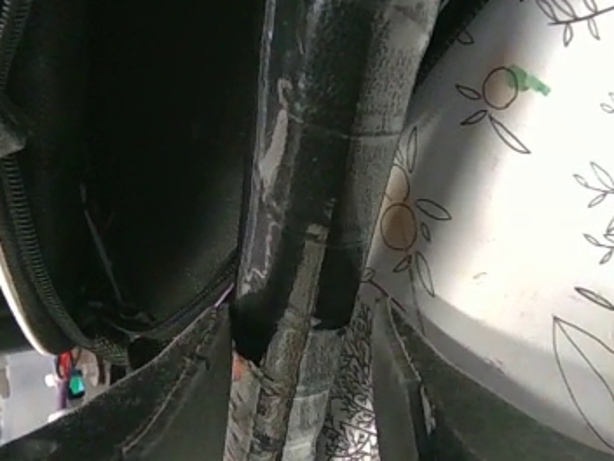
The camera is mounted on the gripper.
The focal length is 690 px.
Camera-to-pixel (x=147, y=390) range, in cm? Just the number.
Answer:
9.6
In this picture, how far from the camera is pixel (x=23, y=144), in cm? Just the number.
Answer:
12.3
How big is the depth gap between pixel (x=34, y=320) and pixel (x=239, y=378), in cm? Just the number.
Answer:
2.4
Tell me how far into the scene pixel (x=42, y=343) sits, measured from the camera. [cm] Just the number.
Answer:
18.2
Find the real distance, not the image one, between pixel (x=299, y=93) and pixel (x=239, y=378). [cm] Just the number.
Answer:
6.8
